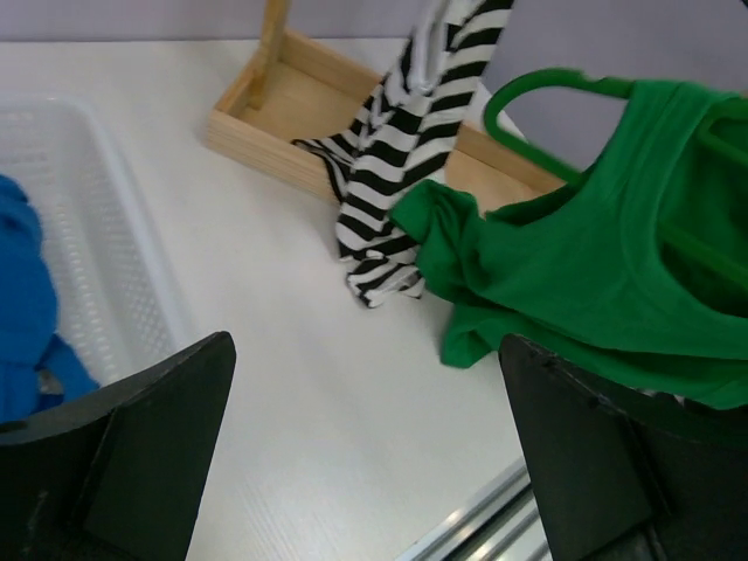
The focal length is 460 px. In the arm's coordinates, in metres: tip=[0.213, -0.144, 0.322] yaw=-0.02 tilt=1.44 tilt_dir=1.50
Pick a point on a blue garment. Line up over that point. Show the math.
Blue garment: pixel (32, 350)
Where the gripper would land: (242, 483)
Offset right in the picture ≈ -0.177 m
Offset up in the picture ≈ 0.074 m
Picture right, in the arm's axes = (cos(yaw), sin(yaw)) = (cos(-0.02), sin(-0.02)) = (1.000, -0.020)
Picture up, in the arm's axes = (-sin(yaw), cos(yaw)) = (0.020, 1.000)
Move = offset right × picture right + offset up × picture up = -0.177 × (1.000, -0.020) + 0.074 × (0.020, 1.000) = (-0.176, 0.078) m
Target = tip + move = (0.213, -0.144) + (-0.176, 0.078) = (0.037, -0.066) m
Length of the move = √((-0.176)² + 0.078²) = 0.193 m
Lined up to begin with (within 0.02 m)? 0.193 ≥ 0.02, so no
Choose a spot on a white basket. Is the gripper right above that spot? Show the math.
White basket: pixel (123, 318)
Where the gripper would land: (242, 483)
Offset right in the picture ≈ -0.131 m
Offset up in the picture ≈ 0.129 m
Picture right, in the arm's axes = (cos(yaw), sin(yaw)) = (cos(-0.02), sin(-0.02)) = (1.000, -0.020)
Picture up, in the arm's axes = (-sin(yaw), cos(yaw)) = (0.020, 1.000)
Move = offset right × picture right + offset up × picture up = -0.131 × (1.000, -0.020) + 0.129 × (0.020, 1.000) = (-0.128, 0.132) m
Target = tip + move = (0.213, -0.144) + (-0.128, 0.132) = (0.085, -0.012) m
Length of the move = √((-0.128)² + 0.132²) = 0.184 m
Lined up (within 0.02 m)? 0.184 ≥ 0.02, so no
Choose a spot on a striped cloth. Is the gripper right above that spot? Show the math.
Striped cloth: pixel (399, 140)
Where the gripper would land: (242, 483)
Offset right in the picture ≈ 0.070 m
Offset up in the picture ≈ 0.263 m
Picture right, in the arm's axes = (cos(yaw), sin(yaw)) = (cos(-0.02), sin(-0.02)) = (1.000, -0.020)
Picture up, in the arm's axes = (-sin(yaw), cos(yaw)) = (0.020, 1.000)
Move = offset right × picture right + offset up × picture up = 0.070 × (1.000, -0.020) + 0.263 × (0.020, 1.000) = (0.075, 0.262) m
Target = tip + move = (0.213, -0.144) + (0.075, 0.262) = (0.288, 0.118) m
Length of the move = √(0.075² + 0.262²) = 0.273 m
Lined up (within 0.02 m)? 0.273 ≥ 0.02, so no
